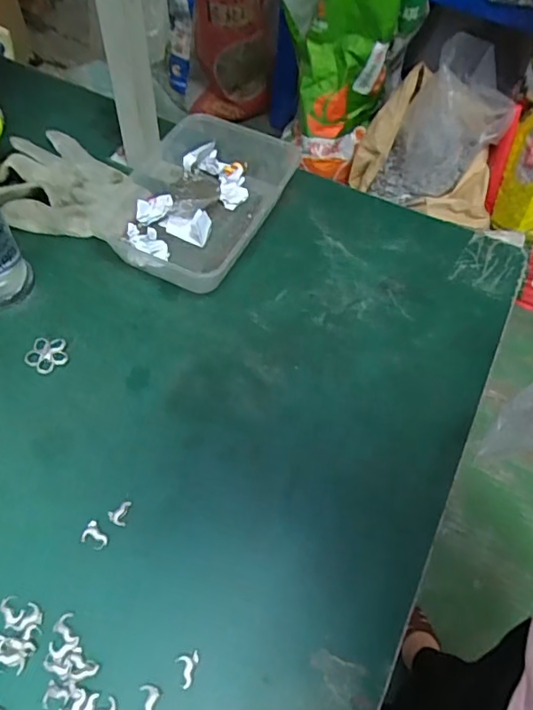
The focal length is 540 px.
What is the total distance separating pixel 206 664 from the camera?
378mm

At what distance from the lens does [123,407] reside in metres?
0.483

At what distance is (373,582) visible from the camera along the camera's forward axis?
1.359ft

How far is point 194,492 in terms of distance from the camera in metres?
0.444

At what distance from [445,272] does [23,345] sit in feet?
1.418

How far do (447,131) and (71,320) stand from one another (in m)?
0.962

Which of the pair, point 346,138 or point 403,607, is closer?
point 403,607

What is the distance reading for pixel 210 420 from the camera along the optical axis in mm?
478

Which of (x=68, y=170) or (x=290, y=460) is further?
(x=68, y=170)

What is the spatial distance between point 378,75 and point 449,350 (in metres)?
0.982

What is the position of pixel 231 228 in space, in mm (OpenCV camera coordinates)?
(-40, -143, 610)

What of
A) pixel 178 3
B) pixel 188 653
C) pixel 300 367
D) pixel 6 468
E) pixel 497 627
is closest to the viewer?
pixel 188 653

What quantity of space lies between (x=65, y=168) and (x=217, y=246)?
21.5cm

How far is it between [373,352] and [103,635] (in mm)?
329

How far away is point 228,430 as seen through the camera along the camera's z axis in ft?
1.556

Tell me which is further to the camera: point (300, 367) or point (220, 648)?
point (300, 367)

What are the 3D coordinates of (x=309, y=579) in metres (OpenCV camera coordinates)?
(0.033, 0.173, 0.415)

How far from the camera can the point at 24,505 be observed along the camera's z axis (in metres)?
0.431

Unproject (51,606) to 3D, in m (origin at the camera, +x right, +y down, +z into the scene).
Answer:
(-0.155, 0.182, 0.392)

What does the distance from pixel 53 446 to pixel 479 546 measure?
963 mm

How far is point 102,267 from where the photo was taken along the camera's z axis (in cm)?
57.0

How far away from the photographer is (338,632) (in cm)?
39.5

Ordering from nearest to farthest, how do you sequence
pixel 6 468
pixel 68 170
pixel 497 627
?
pixel 6 468, pixel 68 170, pixel 497 627
